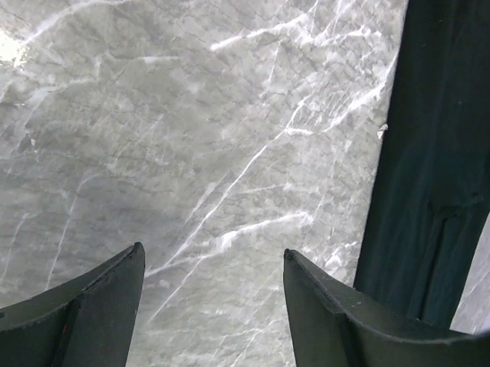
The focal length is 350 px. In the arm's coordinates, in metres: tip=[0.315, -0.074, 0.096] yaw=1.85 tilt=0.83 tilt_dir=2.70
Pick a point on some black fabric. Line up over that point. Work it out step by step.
Black fabric: pixel (450, 135)
Where the gripper would land: (137, 209)
Gap right in the image ≈ 0.368 m
Gap up in the image ≈ 0.033 m
Image right, in the arm's axes = (cos(yaw), sin(yaw)) = (cos(1.85), sin(1.85)) = (-0.276, 0.961)
Image up, in the arm's axes = (-sin(yaw), cos(yaw)) = (-0.961, -0.276)
Move = gap right × image right + gap up × image up = 0.368 × (-0.276, 0.961) + 0.033 × (-0.961, -0.276) = (-0.133, 0.345) m
Goal = tip + move = (0.315, -0.074) + (-0.133, 0.345) = (0.182, 0.271) m
Distance to move = √((-0.133)² + 0.345²) = 0.370 m
Lined up already (within 0.02 m)? 0.370 ≥ 0.02, so no
